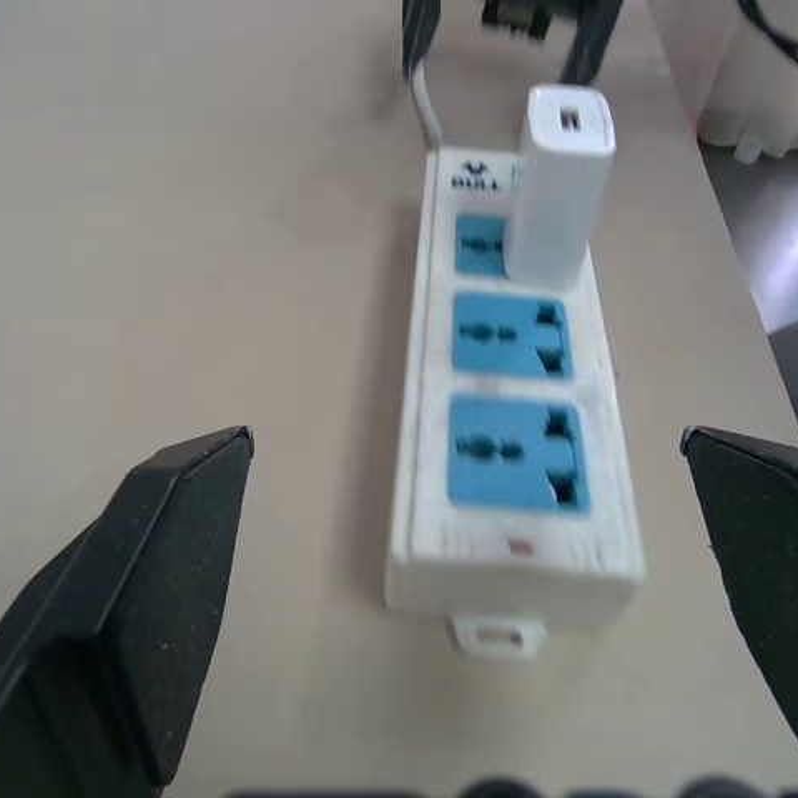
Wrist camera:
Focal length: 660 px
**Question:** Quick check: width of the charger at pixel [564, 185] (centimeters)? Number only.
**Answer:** 2.2

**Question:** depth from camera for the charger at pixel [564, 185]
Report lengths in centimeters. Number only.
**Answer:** 16.7

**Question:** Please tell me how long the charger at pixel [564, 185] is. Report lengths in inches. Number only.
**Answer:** 2.2

